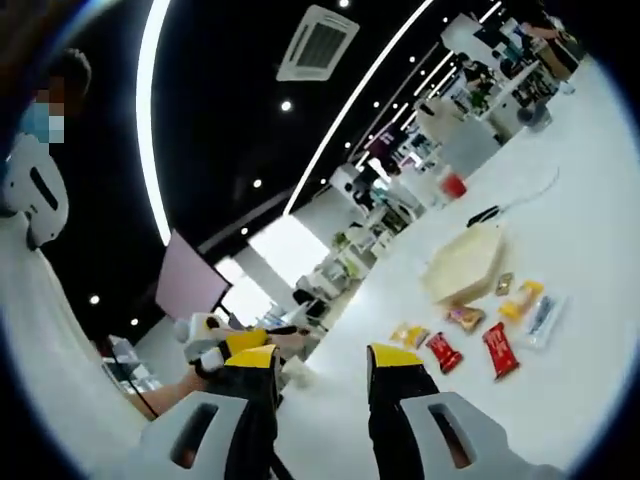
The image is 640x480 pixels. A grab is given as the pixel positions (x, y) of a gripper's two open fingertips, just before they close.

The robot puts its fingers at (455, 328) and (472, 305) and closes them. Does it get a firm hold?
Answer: Yes

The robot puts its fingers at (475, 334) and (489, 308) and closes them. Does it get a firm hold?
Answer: No

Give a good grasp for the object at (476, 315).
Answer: [[455, 331], [471, 305]]

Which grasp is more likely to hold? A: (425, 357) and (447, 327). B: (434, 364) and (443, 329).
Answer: A

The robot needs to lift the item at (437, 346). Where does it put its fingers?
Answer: [[431, 361], [455, 340]]

